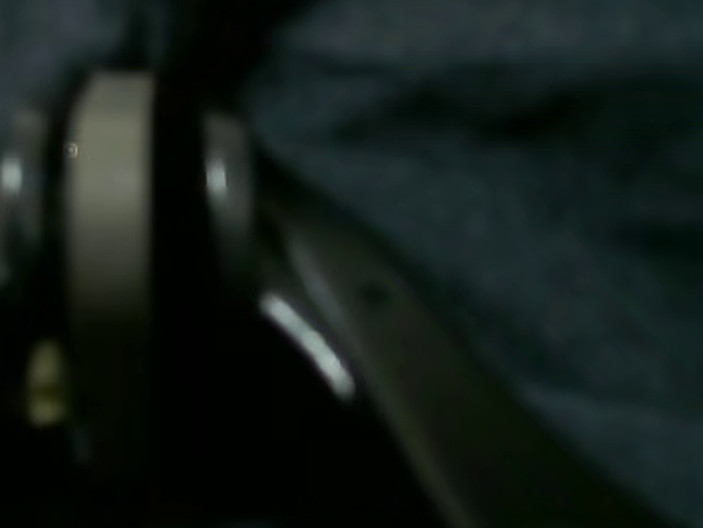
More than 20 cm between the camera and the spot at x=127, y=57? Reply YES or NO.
NO
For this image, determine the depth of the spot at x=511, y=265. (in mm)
~127 mm
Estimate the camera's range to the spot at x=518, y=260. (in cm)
~12.7 cm
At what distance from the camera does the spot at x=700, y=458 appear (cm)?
~11.9 cm
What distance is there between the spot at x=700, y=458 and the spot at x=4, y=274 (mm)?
~81 mm
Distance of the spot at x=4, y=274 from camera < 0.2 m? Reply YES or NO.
YES
